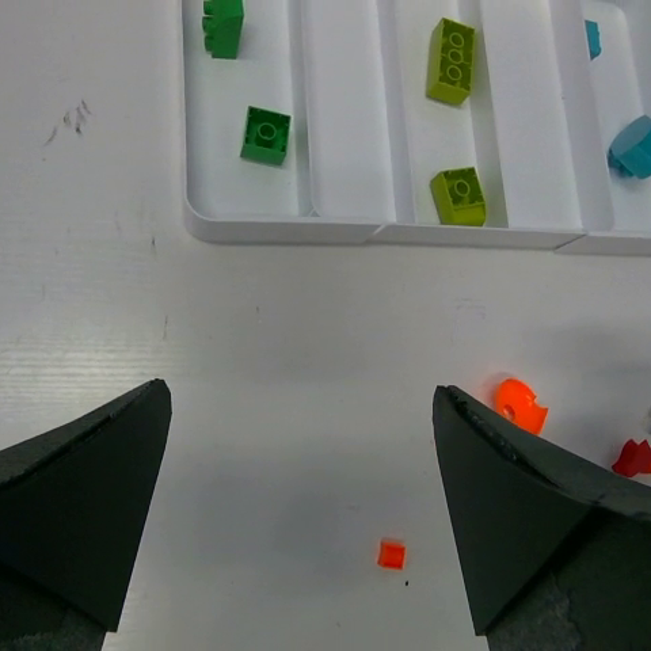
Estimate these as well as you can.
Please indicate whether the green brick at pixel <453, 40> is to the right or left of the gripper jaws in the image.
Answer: Right
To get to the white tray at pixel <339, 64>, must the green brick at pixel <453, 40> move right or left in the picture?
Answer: Left
